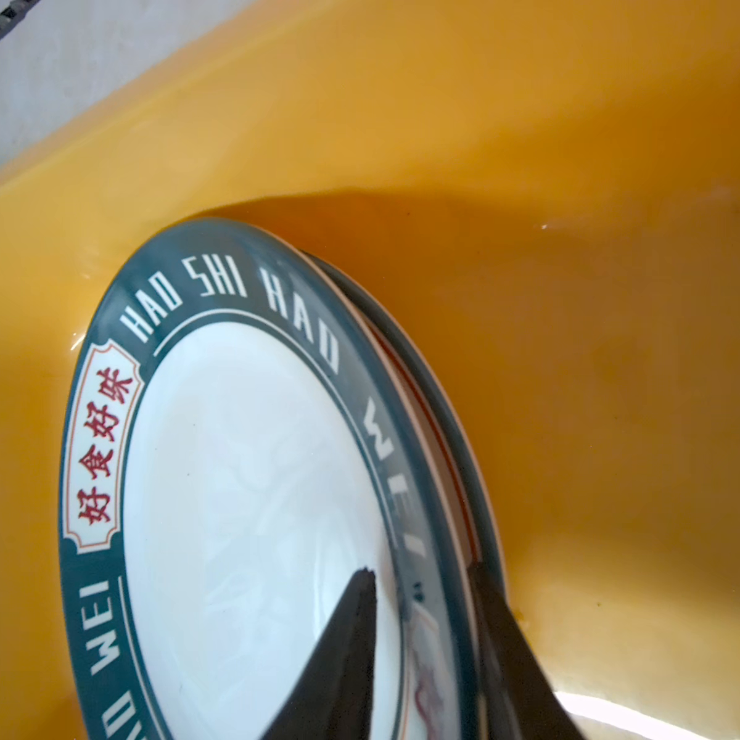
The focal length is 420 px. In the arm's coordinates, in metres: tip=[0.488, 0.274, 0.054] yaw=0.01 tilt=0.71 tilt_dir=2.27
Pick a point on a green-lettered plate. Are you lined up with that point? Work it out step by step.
Green-lettered plate: at (239, 481)
Spot straight below the gripper: (414, 588)
Error right in the picture ≈ -0.074 m
Error up in the picture ≈ 0.012 m
Picture right, in the arm's axes = (cos(yaw), sin(yaw)) = (cos(0.01), sin(0.01)) = (1.000, 0.010)
Picture up, in the arm's axes = (-sin(yaw), cos(yaw)) = (-0.010, 1.000)
Move = error right × picture right + error up × picture up = -0.074 × (1.000, 0.010) + 0.012 × (-0.010, 1.000) = (-0.074, 0.011) m
Target = tip + move = (0.488, 0.274) + (-0.074, 0.011) = (0.414, 0.285) m
Distance to move = √((-0.074)² + 0.011²) = 0.075 m
Lined up (within 0.02 m)? 0.075 ≥ 0.02, so no
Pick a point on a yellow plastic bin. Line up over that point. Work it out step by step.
Yellow plastic bin: at (676, 321)
Spot straight below the gripper: (414, 588)
Error right in the picture ≈ 0.055 m
Error up in the picture ≈ 0.056 m
Picture right, in the arm's axes = (cos(yaw), sin(yaw)) = (cos(0.01), sin(0.01)) = (1.000, 0.010)
Picture up, in the arm's axes = (-sin(yaw), cos(yaw)) = (-0.010, 1.000)
Move = error right × picture right + error up × picture up = 0.055 × (1.000, 0.010) + 0.056 × (-0.010, 1.000) = (0.054, 0.057) m
Target = tip + move = (0.488, 0.274) + (0.054, 0.057) = (0.542, 0.331) m
Distance to move = √(0.054² + 0.057²) = 0.079 m
Lined up before the move (within 0.02 m)? 0.079 ≥ 0.02, so no
